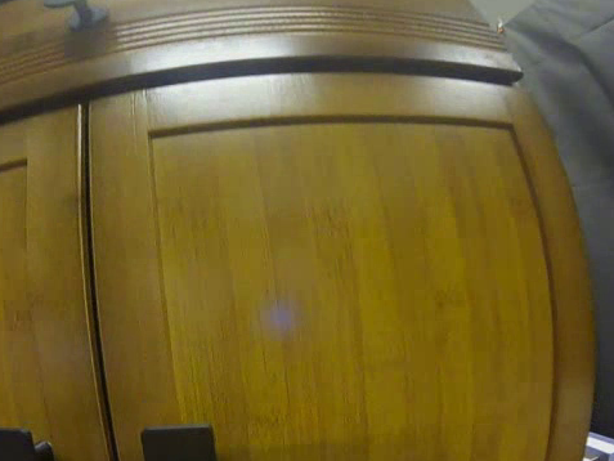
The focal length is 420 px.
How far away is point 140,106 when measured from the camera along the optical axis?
0.681 feet

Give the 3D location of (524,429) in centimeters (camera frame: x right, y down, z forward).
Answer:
(13.2, 11.4, 18.8)

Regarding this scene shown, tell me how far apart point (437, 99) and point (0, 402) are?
1.029 feet

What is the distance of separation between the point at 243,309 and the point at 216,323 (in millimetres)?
15

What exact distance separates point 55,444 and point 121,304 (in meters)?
0.09

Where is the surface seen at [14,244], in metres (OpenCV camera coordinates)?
(-0.151, 0.001, 0.178)

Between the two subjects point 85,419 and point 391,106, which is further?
point 391,106

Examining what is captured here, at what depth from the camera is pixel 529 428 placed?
0.618ft

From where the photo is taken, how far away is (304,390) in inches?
7.06

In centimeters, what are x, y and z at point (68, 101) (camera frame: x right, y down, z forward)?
(-13.1, -9.6, 20.6)

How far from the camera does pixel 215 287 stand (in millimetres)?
186

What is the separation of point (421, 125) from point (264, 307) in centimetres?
14.3

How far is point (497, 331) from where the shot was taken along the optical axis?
0.20m

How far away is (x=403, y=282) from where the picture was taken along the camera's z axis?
199 mm

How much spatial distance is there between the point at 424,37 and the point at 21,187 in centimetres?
26.8

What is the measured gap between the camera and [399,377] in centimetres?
18.7

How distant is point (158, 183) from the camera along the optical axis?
7.73 inches

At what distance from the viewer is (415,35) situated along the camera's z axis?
9.59 inches

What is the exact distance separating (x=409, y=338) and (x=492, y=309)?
0.05m

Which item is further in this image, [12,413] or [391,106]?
[391,106]
